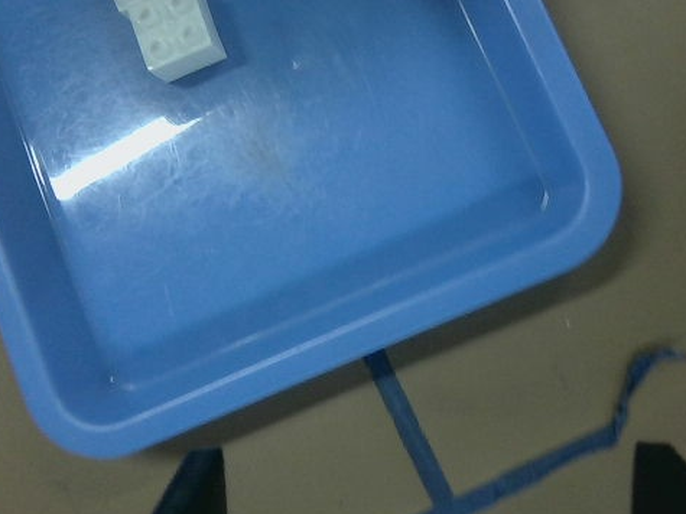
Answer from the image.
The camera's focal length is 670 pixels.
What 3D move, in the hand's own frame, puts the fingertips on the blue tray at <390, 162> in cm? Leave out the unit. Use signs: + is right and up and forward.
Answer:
[-0.6, 7.1, 15.0]
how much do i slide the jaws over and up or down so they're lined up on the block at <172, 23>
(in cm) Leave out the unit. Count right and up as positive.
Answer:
[-10.5, 13.4]
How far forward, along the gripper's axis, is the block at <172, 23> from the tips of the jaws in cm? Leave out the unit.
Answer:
15.6
